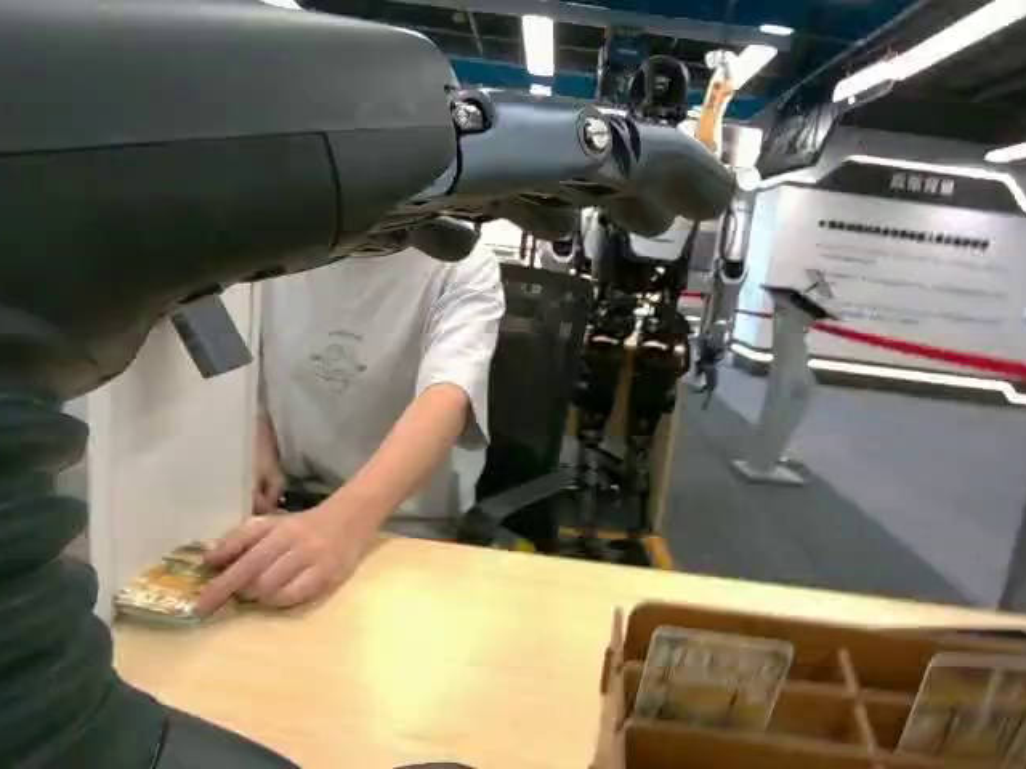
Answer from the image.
Is the card at (714, 673)'s width under 100 mm?
A: No
B: Yes
B
